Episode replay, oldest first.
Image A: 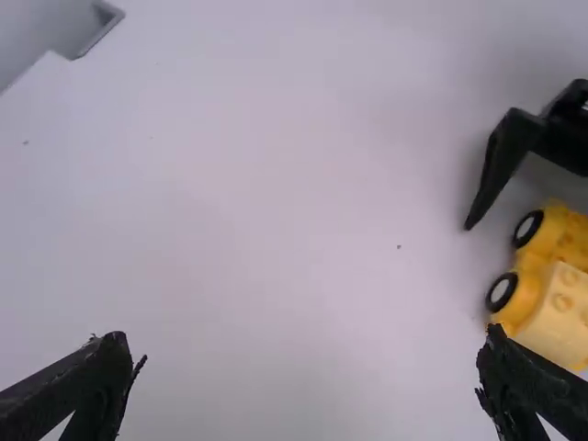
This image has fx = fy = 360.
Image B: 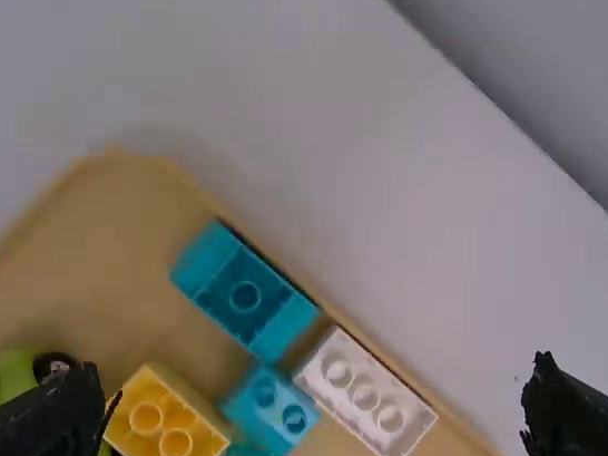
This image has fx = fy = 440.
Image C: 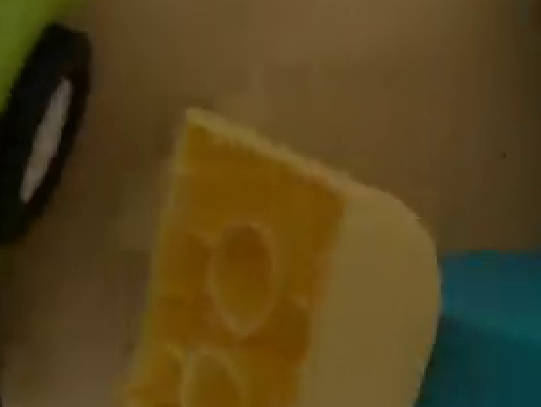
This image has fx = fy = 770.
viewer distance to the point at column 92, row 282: 0.112 m
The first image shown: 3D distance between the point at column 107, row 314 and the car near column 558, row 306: 0.267 m
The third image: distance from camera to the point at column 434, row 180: 0.109 m
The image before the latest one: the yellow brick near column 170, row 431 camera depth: 0.179 m
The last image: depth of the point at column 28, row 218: 0.094 m
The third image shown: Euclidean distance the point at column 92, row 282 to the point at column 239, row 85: 0.035 m
